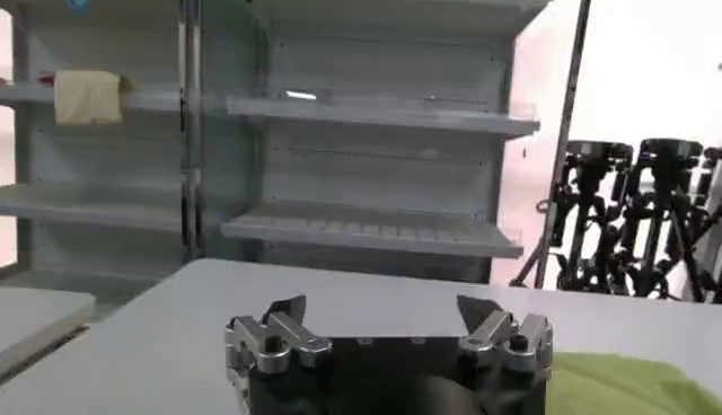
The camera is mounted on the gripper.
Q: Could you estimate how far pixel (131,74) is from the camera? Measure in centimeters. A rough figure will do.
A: 145
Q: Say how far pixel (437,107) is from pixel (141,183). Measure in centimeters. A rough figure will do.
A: 119
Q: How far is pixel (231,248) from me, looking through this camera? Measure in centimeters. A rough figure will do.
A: 123
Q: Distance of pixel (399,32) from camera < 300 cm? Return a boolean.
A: True
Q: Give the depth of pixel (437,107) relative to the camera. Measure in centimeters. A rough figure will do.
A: 141
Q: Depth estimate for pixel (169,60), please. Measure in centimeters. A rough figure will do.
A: 142
